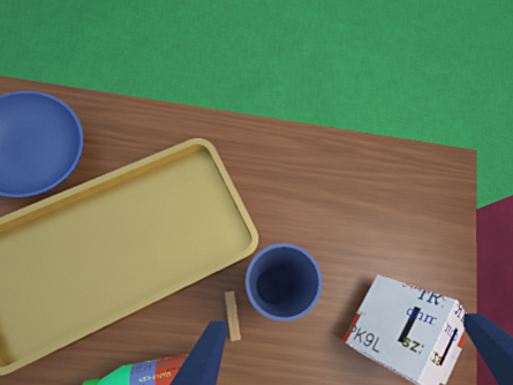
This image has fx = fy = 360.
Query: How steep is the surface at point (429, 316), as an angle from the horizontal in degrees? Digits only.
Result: 54
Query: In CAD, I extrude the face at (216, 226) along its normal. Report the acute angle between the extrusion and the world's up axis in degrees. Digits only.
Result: 0
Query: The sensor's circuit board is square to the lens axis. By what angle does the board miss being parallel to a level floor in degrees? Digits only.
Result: 17
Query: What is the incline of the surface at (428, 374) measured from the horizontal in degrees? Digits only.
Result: 35
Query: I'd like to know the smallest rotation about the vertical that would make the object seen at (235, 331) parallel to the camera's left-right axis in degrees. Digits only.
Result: 82
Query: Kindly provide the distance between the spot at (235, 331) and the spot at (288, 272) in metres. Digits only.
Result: 0.084
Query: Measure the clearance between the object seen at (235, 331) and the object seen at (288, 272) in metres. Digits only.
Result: 0.019
